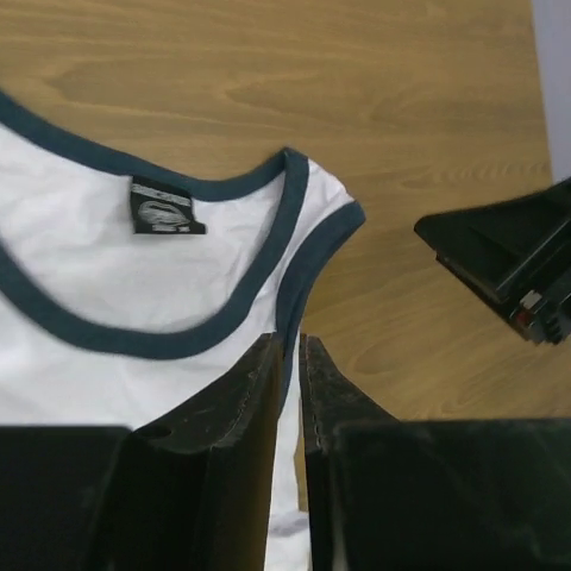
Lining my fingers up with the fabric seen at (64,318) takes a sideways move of 12 cm left.
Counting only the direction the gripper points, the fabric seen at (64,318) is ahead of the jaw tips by 6 cm.
